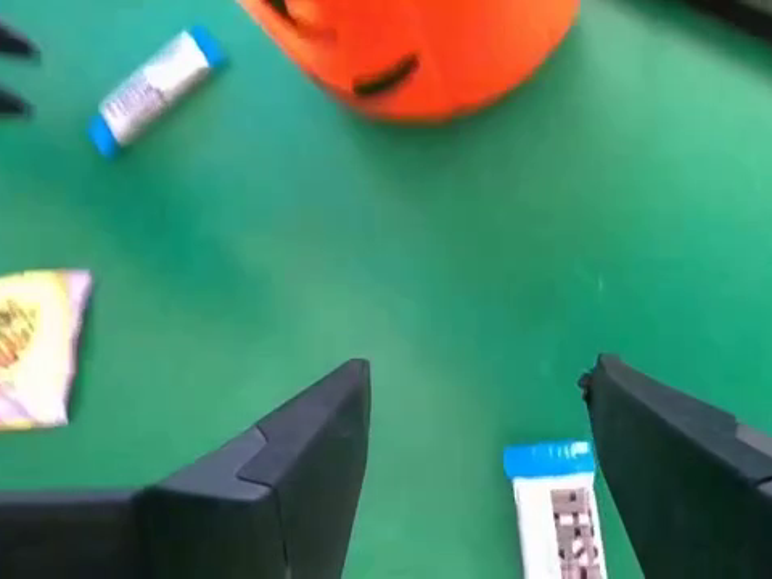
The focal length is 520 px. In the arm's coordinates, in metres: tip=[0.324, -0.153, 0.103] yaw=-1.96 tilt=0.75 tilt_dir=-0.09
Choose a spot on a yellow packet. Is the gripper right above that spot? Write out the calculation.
Yellow packet: pixel (24, 306)
Spot straight below the gripper: (531, 426)
Offset right in the image ≈ -0.266 m
Offset up in the image ≈ 0.066 m
Image right, in the arm's axes = (cos(yaw), sin(yaw)) = (cos(-1.96), sin(-1.96)) = (-0.379, -0.925)
Image up, in the arm's axes = (-sin(yaw), cos(yaw)) = (0.925, -0.379)
Move = offset right * image right + offset up * image up = -0.266 * (-0.379, -0.925) + 0.066 * (0.925, -0.379) = (0.162, 0.221) m
Goal = tip + move = (0.324, -0.153) + (0.162, 0.221) = (0.486, 0.068) m
Length of the move = sqrt(0.162^2 + 0.221^2) = 0.274 m
Lined up (within 0.02 m)? 0.274 >= 0.02, so no
